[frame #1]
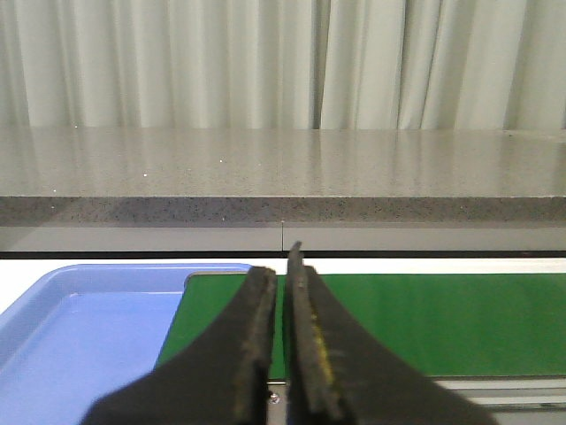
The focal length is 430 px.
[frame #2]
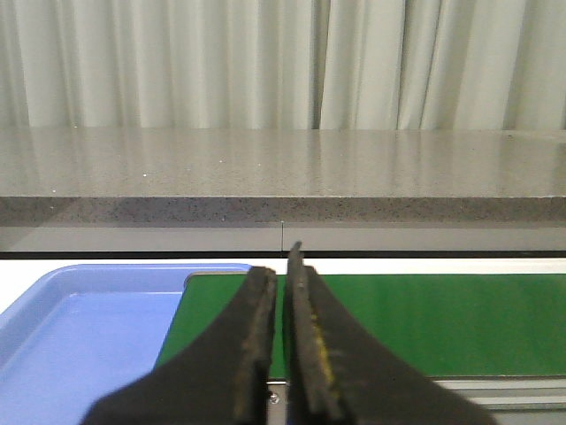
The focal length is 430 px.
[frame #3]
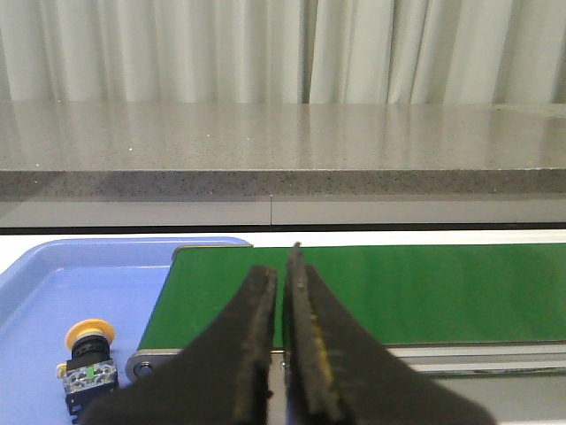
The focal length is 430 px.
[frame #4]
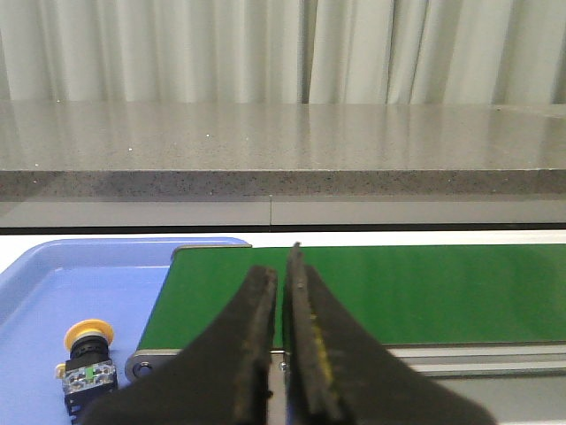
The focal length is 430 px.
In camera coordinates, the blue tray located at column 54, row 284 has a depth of 0.495m.
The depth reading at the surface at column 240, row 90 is 1.135m.
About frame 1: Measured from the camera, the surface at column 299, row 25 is 1.065m away.
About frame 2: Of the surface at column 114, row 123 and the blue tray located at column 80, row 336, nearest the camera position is the blue tray located at column 80, row 336.
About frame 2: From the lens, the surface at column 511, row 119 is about 1.205m away.
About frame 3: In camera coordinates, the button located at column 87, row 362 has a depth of 0.335m.
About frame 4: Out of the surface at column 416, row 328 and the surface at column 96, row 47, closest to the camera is the surface at column 416, row 328.
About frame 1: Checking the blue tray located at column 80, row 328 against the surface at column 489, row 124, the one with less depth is the blue tray located at column 80, row 328.
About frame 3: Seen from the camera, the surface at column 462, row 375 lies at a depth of 0.311m.
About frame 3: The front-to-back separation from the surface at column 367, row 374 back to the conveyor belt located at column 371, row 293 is 0.299m.
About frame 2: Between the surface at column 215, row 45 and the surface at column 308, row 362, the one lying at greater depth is the surface at column 215, row 45.
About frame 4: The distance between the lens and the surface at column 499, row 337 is 0.311m.
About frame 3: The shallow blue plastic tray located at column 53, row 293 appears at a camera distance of 0.478m.
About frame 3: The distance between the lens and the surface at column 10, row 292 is 0.445m.
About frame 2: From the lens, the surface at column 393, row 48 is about 1.102m away.
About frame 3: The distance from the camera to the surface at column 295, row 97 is 1.169m.
